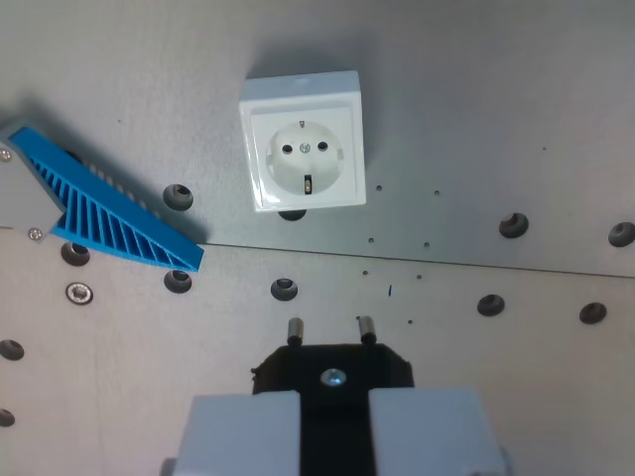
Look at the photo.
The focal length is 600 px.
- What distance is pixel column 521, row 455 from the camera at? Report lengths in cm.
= 46.9
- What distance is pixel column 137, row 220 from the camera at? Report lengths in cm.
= 34.3
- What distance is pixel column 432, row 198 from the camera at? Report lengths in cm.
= 36.6
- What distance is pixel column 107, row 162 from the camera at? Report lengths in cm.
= 35.1
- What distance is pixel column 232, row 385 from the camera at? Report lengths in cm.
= 43.3
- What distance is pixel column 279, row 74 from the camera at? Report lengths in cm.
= 32.7
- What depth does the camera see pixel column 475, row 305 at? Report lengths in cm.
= 40.4
